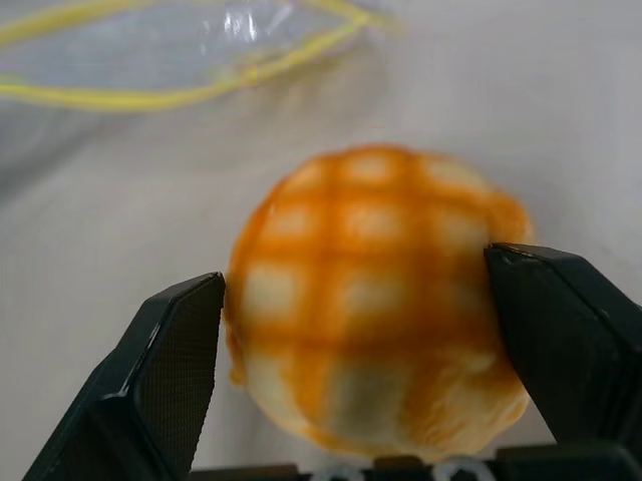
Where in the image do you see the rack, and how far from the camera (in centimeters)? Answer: not in view
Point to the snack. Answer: (x=370, y=322)
